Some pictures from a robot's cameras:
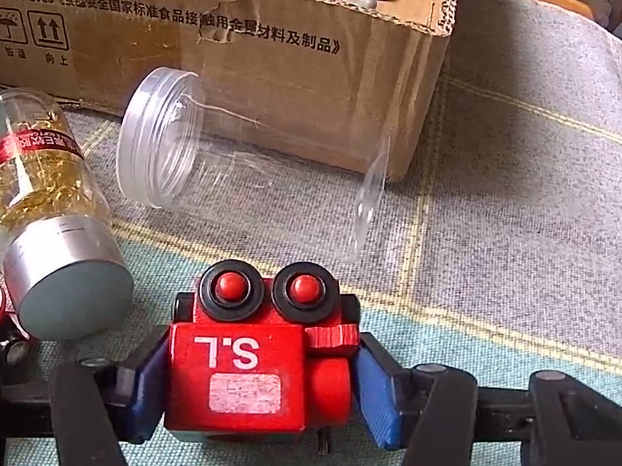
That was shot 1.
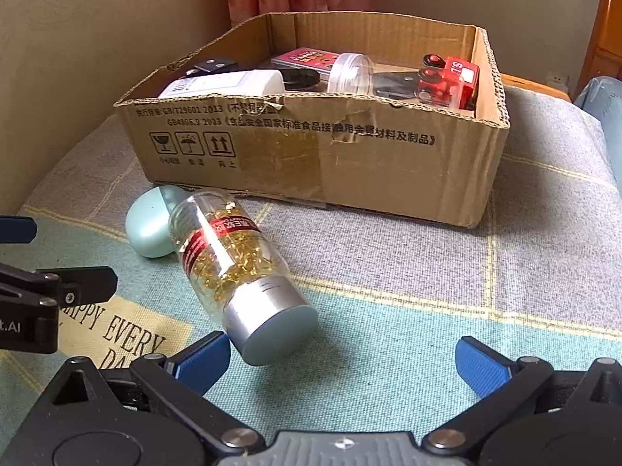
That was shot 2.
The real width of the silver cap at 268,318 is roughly 1.4 inches.
